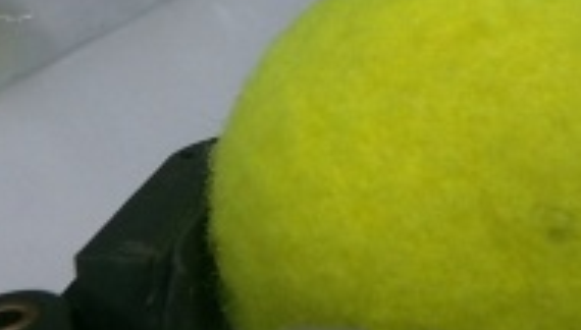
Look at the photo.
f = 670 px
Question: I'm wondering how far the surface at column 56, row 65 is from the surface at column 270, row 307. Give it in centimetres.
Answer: 30.3 centimetres.

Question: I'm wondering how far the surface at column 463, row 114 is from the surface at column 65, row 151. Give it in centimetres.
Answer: 28.4 centimetres.

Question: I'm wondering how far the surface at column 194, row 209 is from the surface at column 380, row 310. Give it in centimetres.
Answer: 3.0 centimetres.

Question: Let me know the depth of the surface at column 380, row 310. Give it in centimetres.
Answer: 6.1 centimetres.

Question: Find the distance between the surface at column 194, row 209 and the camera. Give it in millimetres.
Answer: 82 millimetres.

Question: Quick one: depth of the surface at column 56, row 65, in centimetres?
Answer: 34.5 centimetres.

